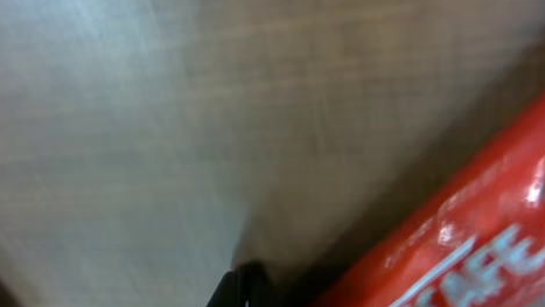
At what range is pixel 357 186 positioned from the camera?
82 millimetres

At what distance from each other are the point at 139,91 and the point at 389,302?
2.77 inches

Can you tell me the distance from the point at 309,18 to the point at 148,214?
60 millimetres

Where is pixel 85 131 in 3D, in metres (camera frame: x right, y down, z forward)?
(-0.045, -0.005, 0.088)

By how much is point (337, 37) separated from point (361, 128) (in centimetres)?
1.8

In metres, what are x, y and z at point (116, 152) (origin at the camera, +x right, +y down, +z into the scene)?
(-0.038, 0.000, 0.089)

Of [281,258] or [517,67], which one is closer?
[517,67]

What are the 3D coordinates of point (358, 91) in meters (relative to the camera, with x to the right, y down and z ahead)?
(0.017, -0.012, 0.075)

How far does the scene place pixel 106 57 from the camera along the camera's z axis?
8.0 centimetres

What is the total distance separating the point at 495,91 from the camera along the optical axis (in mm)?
71

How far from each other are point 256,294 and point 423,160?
0.142 ft

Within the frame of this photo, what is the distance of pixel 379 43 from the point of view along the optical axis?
7.1 cm

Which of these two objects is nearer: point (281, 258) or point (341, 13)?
point (341, 13)

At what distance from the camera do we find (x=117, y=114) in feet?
0.280

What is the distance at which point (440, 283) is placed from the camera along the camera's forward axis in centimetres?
7.7

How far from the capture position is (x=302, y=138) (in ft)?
0.262

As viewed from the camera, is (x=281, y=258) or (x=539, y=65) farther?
(x=281, y=258)

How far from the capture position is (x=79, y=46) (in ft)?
0.264

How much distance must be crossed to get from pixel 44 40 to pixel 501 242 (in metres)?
0.102

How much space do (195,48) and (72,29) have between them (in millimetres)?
28

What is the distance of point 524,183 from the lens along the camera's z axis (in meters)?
0.068
